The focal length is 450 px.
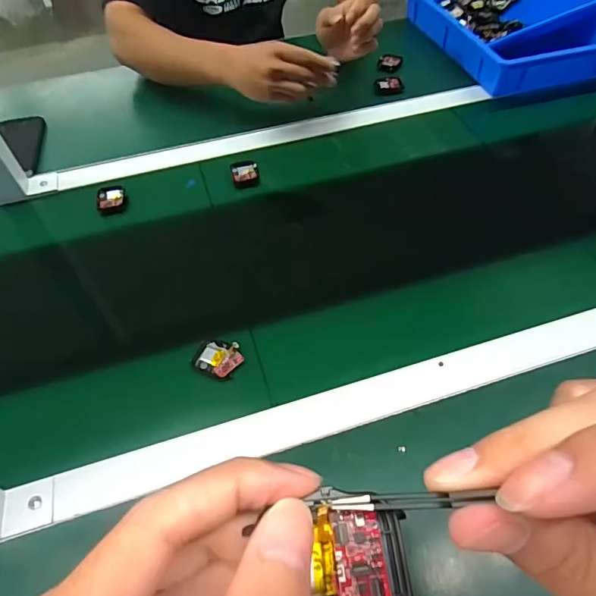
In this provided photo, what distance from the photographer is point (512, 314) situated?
1.598ft

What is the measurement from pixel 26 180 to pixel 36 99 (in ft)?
0.79

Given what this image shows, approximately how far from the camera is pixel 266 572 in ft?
0.37

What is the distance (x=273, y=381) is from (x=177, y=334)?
1.890ft

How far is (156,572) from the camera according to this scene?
114 mm

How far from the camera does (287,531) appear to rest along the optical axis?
123 millimetres

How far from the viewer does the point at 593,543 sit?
4.39 inches

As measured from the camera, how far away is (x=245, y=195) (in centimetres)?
62.3

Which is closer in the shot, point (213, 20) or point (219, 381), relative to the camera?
point (219, 381)

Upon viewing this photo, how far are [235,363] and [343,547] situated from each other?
31.9cm

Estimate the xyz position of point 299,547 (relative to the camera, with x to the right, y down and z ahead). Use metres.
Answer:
(0.000, 0.068, 0.121)

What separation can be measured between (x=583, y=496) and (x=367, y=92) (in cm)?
75.8

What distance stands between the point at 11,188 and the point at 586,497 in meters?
0.70

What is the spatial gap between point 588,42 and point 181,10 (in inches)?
28.79

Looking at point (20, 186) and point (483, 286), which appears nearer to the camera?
point (483, 286)

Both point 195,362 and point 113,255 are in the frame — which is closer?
point 195,362

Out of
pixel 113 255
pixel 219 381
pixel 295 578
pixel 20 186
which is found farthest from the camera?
pixel 113 255

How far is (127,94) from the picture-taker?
2.716 ft

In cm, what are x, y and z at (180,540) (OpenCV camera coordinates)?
(-3.1, 6.3, 11.7)

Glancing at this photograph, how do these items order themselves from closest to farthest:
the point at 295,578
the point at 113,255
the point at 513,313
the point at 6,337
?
1. the point at 295,578
2. the point at 513,313
3. the point at 6,337
4. the point at 113,255

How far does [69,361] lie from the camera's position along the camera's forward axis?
0.80 m

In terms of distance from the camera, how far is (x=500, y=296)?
50.3cm

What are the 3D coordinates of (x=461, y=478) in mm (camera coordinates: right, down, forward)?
(44, 48, 119)
